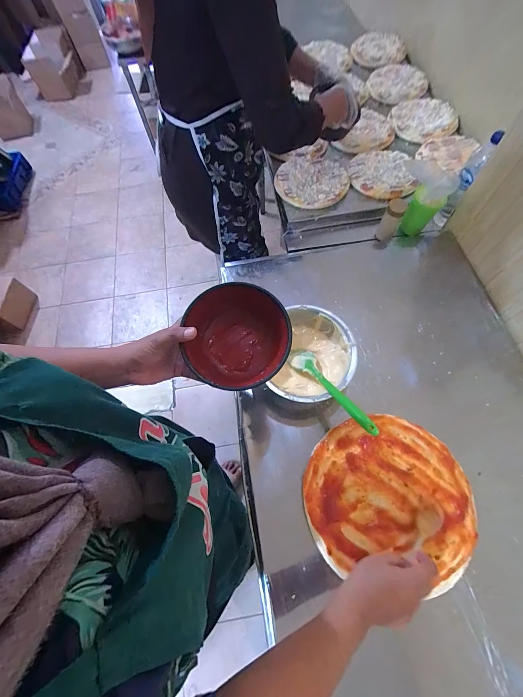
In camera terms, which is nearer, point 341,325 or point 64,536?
point 64,536

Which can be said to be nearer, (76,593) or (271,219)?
(76,593)

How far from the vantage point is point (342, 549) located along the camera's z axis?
18.95 inches

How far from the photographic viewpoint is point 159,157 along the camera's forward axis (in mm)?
867

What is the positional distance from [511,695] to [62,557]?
0.661 metres

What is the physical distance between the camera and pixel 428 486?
513 mm

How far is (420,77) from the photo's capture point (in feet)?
3.382

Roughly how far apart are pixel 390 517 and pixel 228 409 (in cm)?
98.1

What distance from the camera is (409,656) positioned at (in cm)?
44.0

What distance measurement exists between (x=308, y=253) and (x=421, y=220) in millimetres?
300

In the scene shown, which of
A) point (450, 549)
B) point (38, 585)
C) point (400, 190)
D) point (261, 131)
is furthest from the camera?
point (400, 190)

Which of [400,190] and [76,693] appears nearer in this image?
[76,693]

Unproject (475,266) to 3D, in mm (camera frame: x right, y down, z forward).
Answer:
(519, -198, 710)

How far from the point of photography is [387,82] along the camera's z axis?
1041 mm

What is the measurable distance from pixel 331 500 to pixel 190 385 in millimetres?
1056

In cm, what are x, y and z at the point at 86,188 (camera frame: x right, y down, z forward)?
(-128.3, -117.5, 215.6)

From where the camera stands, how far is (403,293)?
849mm

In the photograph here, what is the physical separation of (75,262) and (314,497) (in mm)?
1966

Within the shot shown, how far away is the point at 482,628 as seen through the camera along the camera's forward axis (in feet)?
1.480

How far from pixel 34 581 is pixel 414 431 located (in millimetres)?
577

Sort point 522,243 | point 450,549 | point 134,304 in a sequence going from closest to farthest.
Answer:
point 450,549 < point 522,243 < point 134,304

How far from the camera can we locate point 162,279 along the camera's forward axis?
1.708m

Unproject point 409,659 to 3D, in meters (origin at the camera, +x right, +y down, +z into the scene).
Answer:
(0.221, 0.464, 0.437)
